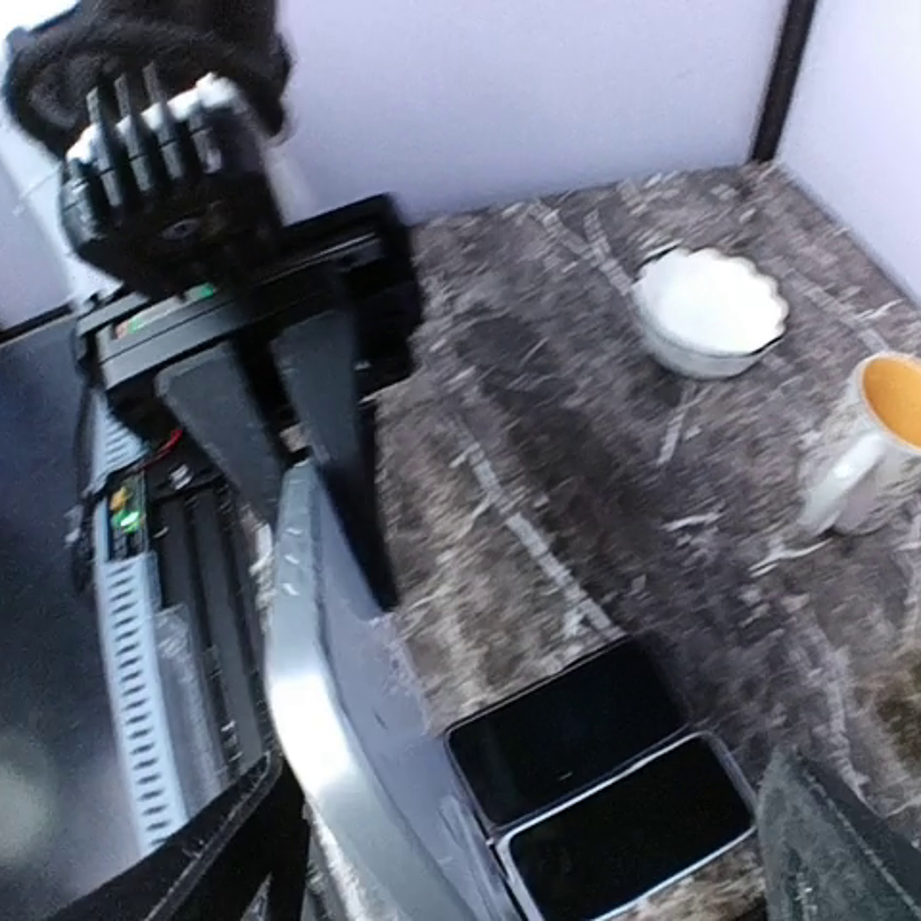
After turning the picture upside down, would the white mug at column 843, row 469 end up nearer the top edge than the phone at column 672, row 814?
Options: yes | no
no
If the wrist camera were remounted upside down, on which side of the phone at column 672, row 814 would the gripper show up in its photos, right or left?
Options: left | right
right
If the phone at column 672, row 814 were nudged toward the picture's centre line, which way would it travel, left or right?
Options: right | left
left
